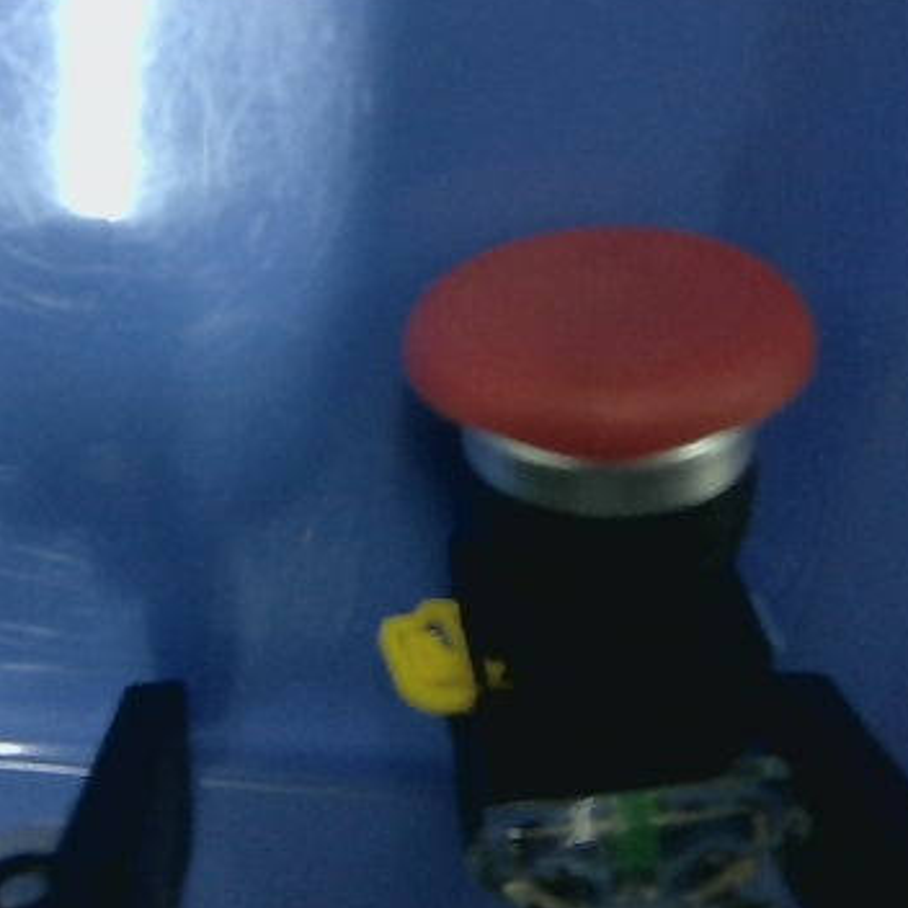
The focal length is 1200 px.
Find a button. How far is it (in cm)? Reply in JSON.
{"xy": [607, 349], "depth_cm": 11.3}
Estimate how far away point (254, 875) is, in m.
0.153
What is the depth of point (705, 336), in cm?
11.4
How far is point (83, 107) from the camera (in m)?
0.126
